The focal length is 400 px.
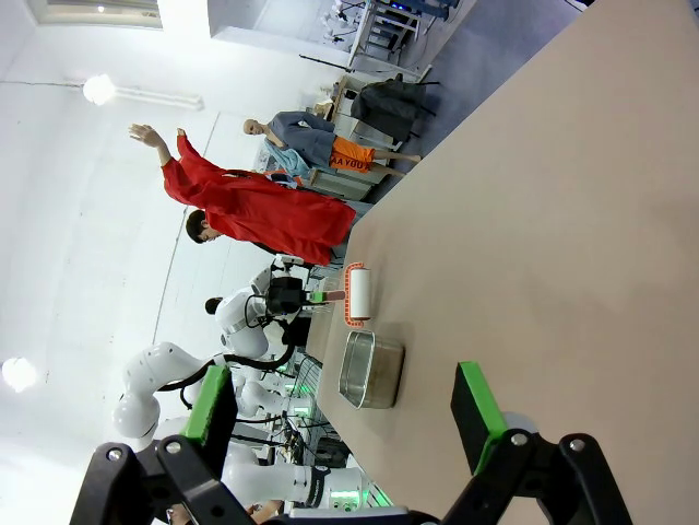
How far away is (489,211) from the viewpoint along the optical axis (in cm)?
45.5

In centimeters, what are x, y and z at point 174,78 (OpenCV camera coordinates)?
(-198.6, -214.1, 377.4)

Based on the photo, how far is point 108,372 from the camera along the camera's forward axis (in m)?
3.957

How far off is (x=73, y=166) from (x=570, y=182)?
520.8cm

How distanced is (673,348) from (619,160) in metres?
0.156

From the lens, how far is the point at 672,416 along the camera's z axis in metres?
0.167

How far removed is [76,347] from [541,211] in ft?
16.327

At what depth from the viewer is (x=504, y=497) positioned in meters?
0.076

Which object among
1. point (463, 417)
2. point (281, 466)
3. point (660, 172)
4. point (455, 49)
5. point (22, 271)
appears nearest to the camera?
point (463, 417)

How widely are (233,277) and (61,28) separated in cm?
361.4

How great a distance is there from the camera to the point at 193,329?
4375mm

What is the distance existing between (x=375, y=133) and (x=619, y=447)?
381.2 centimetres

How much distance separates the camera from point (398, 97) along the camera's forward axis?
317.5 centimetres

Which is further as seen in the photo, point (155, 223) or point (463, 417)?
point (155, 223)

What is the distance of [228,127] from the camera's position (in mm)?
4558

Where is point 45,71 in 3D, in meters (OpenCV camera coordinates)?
(-3.827, -2.469, 3.407)

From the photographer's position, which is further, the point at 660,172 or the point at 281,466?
the point at 281,466

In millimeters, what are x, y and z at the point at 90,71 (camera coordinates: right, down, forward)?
(-3104, -2346, 3548)

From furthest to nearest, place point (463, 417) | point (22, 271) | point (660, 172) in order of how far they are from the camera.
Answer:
point (22, 271) → point (660, 172) → point (463, 417)

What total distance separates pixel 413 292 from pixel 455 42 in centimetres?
313.3

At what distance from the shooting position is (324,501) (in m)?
0.949

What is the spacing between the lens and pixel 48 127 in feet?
12.315
